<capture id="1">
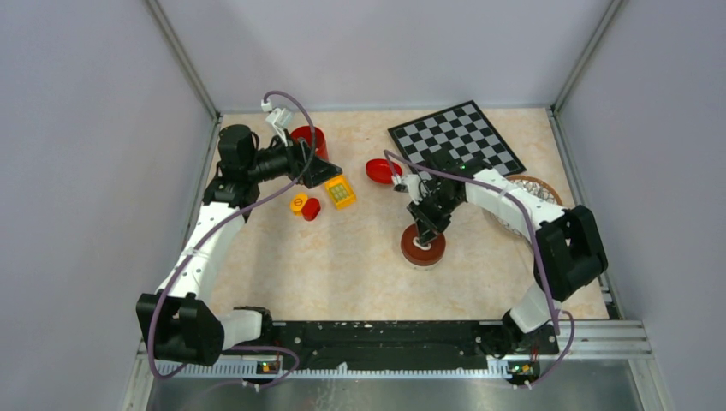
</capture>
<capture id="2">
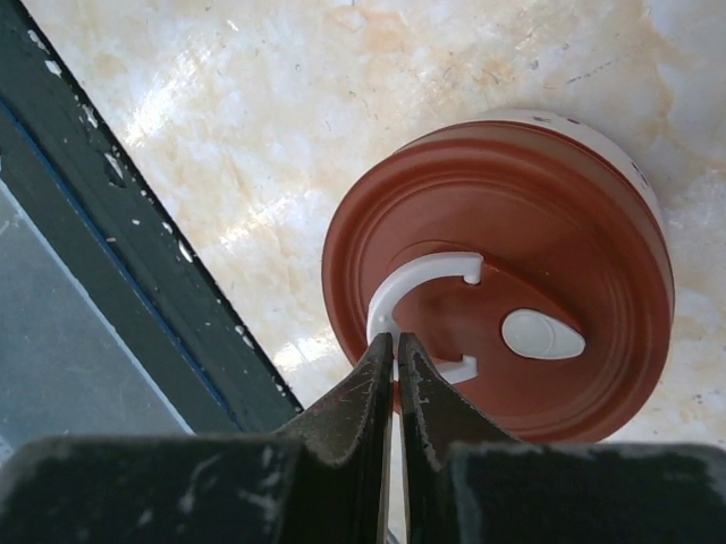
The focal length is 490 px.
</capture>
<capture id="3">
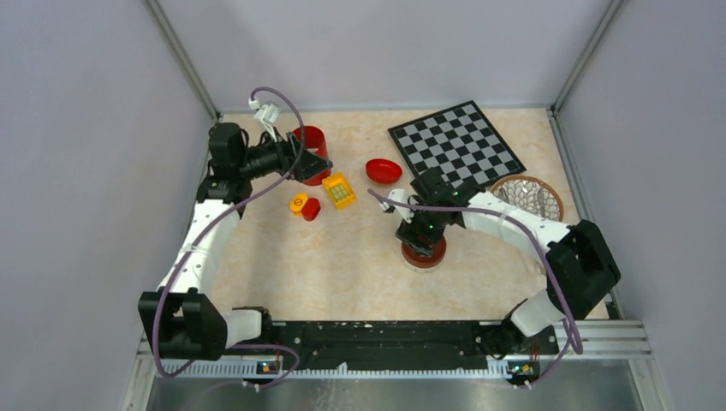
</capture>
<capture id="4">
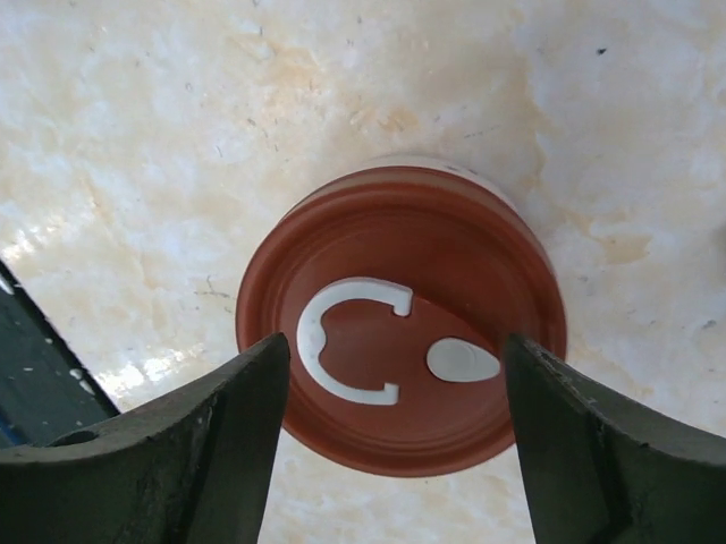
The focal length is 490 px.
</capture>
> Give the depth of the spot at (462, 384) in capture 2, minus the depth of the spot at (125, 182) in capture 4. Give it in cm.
-6.6
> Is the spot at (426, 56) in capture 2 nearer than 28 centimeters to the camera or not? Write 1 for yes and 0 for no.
1
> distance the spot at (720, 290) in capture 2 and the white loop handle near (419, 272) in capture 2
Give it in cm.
12.1
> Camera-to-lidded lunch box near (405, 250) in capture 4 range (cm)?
15.6
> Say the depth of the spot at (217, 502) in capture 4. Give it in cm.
9.3
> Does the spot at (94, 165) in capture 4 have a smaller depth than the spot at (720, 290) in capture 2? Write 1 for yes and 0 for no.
0
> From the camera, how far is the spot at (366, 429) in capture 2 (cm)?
7.9
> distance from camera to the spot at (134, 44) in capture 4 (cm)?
20.8
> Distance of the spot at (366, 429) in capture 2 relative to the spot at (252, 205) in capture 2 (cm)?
20.9
